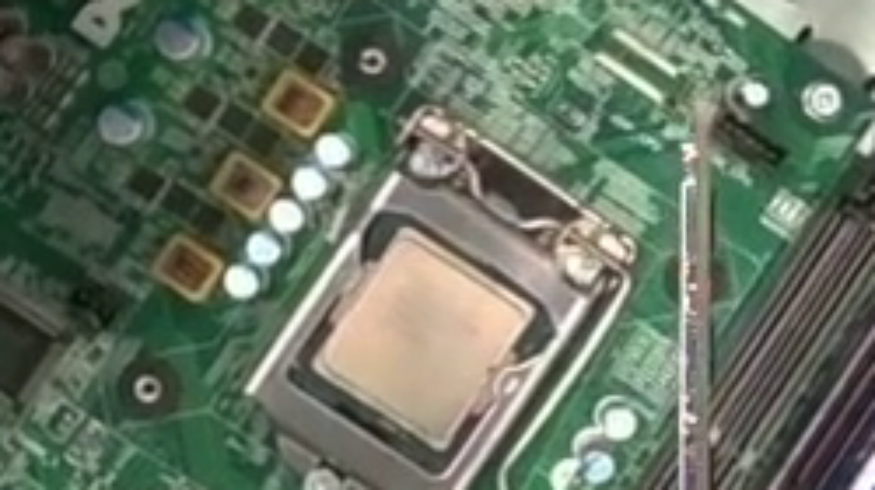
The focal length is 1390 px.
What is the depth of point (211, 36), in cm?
26.2
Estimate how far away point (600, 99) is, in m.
0.270
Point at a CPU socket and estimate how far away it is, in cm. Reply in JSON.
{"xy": [460, 309], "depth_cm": 26.0}
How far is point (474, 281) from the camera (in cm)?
26.1
